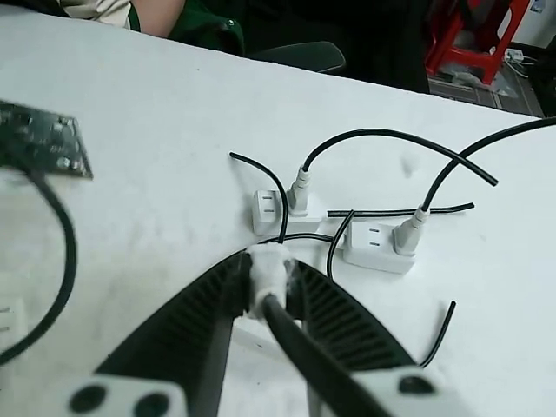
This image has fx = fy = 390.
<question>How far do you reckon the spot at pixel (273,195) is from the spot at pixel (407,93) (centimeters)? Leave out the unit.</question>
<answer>22.2</answer>
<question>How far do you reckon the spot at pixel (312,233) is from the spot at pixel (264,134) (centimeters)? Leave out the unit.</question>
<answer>11.6</answer>
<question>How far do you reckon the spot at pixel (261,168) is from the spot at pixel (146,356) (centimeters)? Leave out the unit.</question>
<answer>23.0</answer>
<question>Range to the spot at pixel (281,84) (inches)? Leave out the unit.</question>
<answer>15.8</answer>
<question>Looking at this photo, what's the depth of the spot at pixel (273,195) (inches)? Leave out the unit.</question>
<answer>11.3</answer>
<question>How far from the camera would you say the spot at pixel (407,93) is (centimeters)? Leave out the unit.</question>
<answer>41.7</answer>
